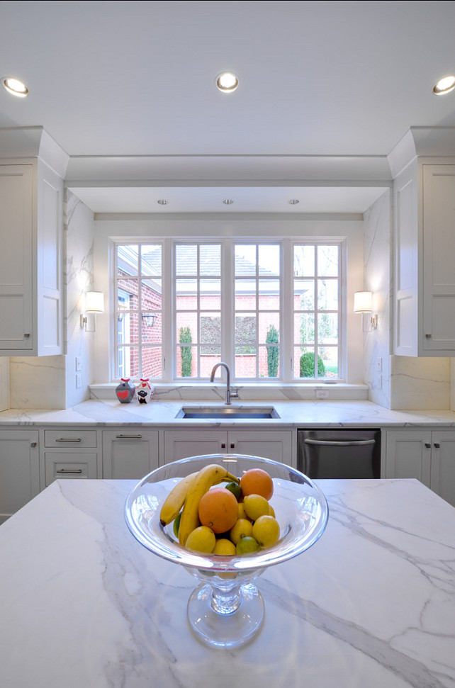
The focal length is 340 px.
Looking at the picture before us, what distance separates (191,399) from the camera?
2.89 meters

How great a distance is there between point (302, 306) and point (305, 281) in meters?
0.23

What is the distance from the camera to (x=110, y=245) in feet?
10.2

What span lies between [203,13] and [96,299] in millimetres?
2018

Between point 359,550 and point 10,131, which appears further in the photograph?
point 10,131

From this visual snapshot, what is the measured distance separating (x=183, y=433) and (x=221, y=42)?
207cm

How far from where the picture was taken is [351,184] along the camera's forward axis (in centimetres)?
250

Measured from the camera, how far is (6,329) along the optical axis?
7.29 ft

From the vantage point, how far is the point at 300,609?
0.66m

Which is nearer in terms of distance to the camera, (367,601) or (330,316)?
(367,601)

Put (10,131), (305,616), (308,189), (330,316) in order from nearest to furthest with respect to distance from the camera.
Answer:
(305,616) → (10,131) → (308,189) → (330,316)

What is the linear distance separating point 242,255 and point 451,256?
165 centimetres

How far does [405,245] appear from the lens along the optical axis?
7.70ft

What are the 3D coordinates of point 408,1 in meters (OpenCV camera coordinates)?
(0.70, -1.33, 1.30)

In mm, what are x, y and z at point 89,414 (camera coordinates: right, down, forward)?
(-984, 501, 2395)

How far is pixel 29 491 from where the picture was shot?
2260 mm

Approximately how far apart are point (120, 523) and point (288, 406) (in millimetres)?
1884

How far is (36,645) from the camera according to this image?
568 millimetres

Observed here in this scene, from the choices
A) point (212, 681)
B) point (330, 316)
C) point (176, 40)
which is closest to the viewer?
point (212, 681)

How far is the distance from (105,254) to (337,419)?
239cm

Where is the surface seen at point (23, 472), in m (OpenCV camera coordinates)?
(-1.37, 0.86, 2.25)

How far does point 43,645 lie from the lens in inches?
22.4

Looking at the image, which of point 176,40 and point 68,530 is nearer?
point 68,530
